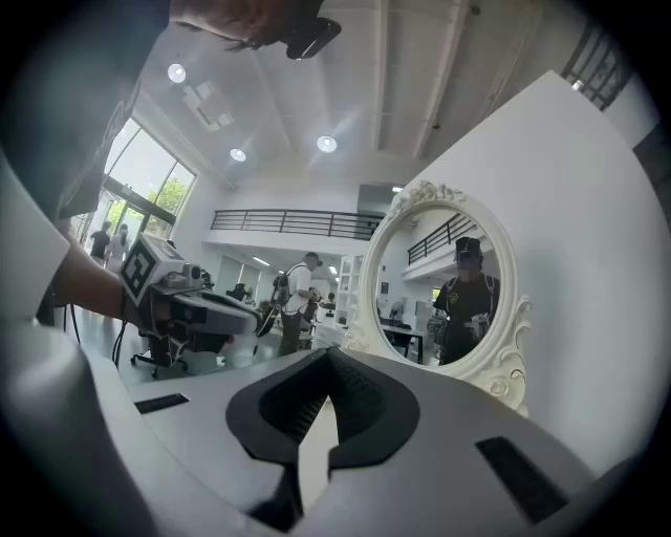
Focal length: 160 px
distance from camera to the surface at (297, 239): 380.4 cm
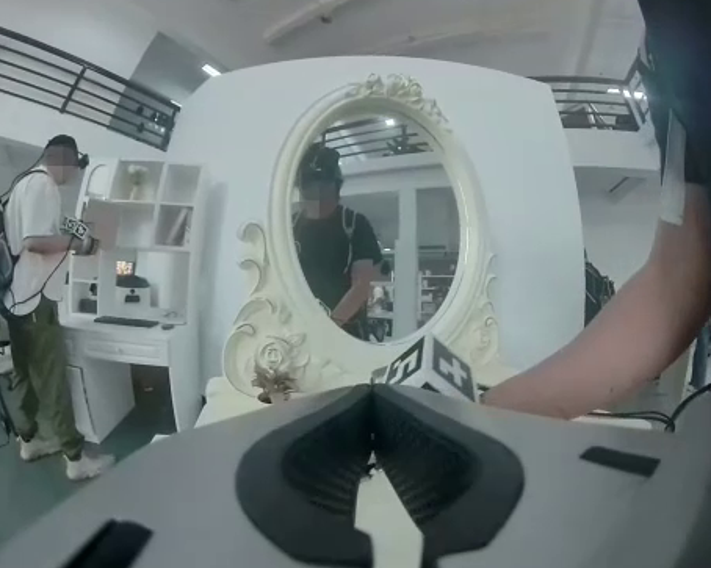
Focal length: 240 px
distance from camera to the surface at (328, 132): 46.8 cm
